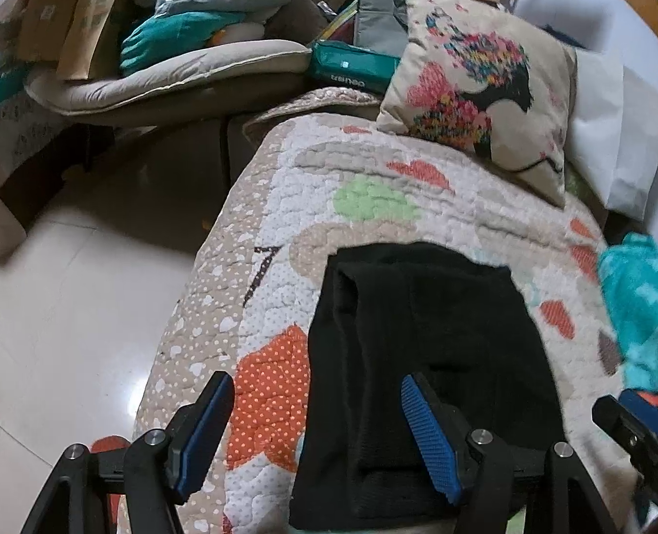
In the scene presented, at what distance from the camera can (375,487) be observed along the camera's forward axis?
11.3 centimetres

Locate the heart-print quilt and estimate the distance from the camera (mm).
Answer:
(359, 201), 313 mm

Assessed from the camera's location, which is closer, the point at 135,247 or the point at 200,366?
the point at 200,366

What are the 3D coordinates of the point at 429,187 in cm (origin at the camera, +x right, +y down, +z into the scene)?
(12.4, -10.0, 35.2)

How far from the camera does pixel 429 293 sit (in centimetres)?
17.1

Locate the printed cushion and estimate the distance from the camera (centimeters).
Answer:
[481, 99], 38.3 centimeters

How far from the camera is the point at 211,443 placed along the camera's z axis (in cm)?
7.4

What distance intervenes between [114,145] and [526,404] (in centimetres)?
139.8

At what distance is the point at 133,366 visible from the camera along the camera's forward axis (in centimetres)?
47.2

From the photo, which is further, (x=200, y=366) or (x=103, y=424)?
(x=103, y=424)

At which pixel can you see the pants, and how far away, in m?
[427, 358], 0.143 m

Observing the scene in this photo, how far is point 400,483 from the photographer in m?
0.113

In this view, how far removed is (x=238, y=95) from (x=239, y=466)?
511 millimetres

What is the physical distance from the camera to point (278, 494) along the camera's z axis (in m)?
0.135

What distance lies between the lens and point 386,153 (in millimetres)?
399

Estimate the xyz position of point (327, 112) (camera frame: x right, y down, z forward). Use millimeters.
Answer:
(-1, -272, 479)

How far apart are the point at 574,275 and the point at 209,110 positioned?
63.9 cm

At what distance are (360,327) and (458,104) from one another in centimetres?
42.8

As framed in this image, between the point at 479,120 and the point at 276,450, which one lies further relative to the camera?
the point at 479,120

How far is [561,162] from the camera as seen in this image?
1.367 feet
